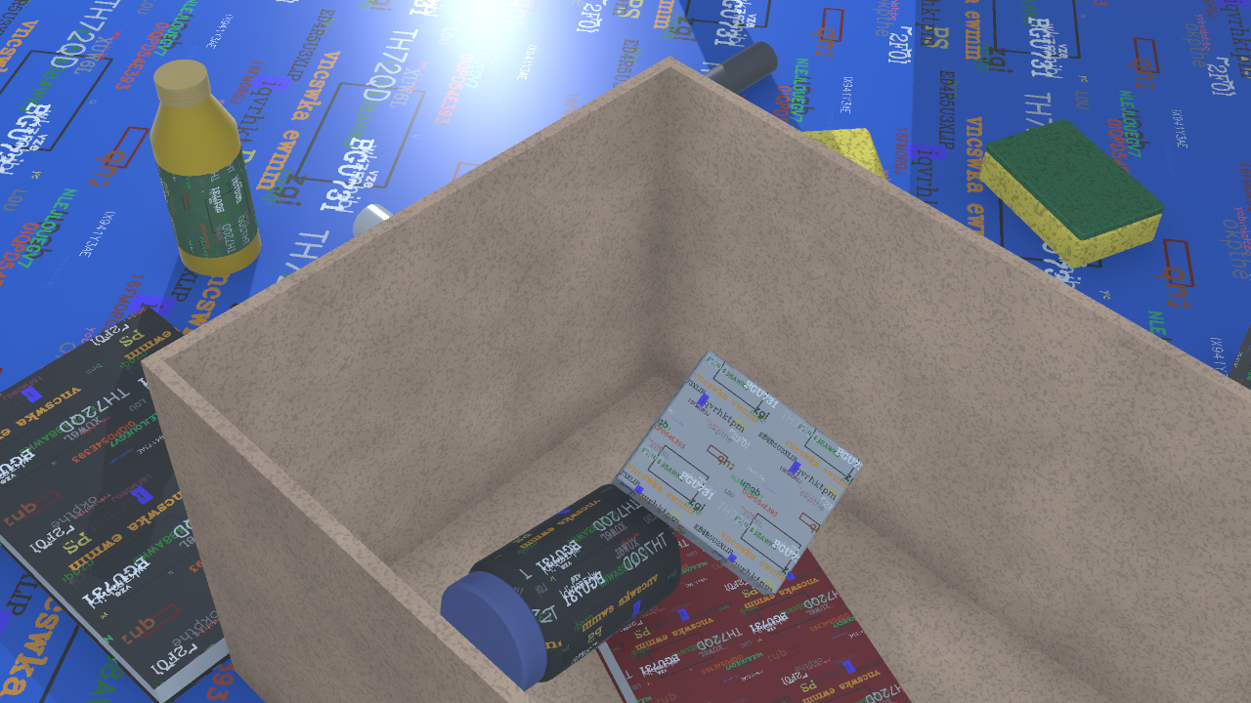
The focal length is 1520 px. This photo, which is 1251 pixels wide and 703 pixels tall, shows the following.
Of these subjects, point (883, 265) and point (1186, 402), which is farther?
point (883, 265)

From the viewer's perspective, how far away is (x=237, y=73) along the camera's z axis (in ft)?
3.623

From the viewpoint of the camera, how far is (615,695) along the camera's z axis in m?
0.742

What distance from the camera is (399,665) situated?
554mm

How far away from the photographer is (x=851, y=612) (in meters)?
0.778

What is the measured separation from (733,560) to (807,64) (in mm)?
538

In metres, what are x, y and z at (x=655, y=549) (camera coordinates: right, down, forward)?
(0.014, 0.092, 0.706)

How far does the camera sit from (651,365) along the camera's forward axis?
885mm

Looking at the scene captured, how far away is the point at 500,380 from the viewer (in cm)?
77.7

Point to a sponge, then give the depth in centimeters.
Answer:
(1070, 192), 97.6 centimeters

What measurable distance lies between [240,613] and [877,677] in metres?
0.298

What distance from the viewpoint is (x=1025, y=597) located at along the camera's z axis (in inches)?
29.54

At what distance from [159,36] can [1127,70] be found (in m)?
0.720

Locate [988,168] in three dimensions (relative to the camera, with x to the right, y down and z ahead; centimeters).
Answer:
(24.3, -12.3, 101.6)

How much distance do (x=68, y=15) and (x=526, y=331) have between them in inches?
23.17

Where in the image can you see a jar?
(565, 586)

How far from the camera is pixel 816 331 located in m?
0.763

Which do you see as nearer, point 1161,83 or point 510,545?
point 510,545

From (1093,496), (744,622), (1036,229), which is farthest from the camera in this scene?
(1036,229)
